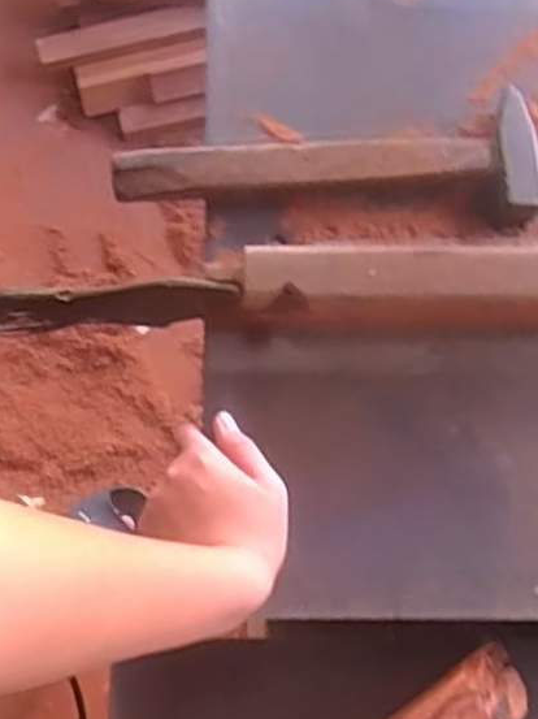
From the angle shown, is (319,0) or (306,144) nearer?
(306,144)

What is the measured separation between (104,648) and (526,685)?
0.311 meters

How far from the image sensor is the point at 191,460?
1.610ft

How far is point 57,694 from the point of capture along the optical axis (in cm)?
116.4

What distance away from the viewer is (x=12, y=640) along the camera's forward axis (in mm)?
272

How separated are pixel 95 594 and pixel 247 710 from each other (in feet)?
0.787

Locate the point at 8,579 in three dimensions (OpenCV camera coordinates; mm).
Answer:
(-91, 77, 275)

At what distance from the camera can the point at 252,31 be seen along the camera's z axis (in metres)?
0.620

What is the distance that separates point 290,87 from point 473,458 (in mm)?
298

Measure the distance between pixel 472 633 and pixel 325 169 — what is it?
0.321 m

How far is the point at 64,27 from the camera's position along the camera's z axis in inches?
58.11

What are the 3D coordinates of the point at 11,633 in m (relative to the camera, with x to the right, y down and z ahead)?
(-0.089, 0.095, 0.271)

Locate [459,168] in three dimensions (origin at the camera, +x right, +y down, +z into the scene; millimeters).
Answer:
(129, -130, 569)

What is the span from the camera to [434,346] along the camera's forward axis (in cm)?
54.3

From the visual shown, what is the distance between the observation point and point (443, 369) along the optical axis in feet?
1.771

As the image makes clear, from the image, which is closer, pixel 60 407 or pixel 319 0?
pixel 319 0

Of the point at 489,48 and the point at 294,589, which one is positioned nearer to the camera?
the point at 294,589

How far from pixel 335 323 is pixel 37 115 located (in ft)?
3.776

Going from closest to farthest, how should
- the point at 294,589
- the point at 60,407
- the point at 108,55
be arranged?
the point at 294,589, the point at 60,407, the point at 108,55

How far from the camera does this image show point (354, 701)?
0.511 meters

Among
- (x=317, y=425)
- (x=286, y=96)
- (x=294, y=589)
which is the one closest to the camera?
(x=294, y=589)

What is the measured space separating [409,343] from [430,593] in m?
0.160

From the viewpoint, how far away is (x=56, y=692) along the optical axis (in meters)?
1.164
